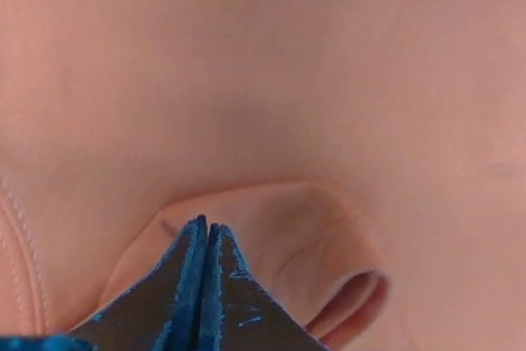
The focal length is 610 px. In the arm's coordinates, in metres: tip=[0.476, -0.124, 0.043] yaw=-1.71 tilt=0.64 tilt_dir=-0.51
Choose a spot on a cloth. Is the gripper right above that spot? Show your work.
Cloth: pixel (409, 31)
Spot straight below the gripper: (192, 203)
Offset right in the picture ≈ 0.063 m
Offset up in the picture ≈ 0.047 m
Picture right, in the arm's axes = (cos(yaw), sin(yaw)) = (cos(-1.71), sin(-1.71)) = (-0.139, -0.990)
Picture up, in the arm's axes = (-sin(yaw), cos(yaw)) = (0.990, -0.139)
Move = offset right × picture right + offset up × picture up = 0.063 × (-0.139, -0.990) + 0.047 × (0.990, -0.139) = (0.038, -0.069) m
Goal = tip + move = (0.476, -0.124) + (0.038, -0.069) = (0.514, -0.193) m
Distance to move = √(0.038² + (-0.069)²) = 0.079 m
Lined up (within 0.02 m)? 0.079 ≥ 0.02, so no
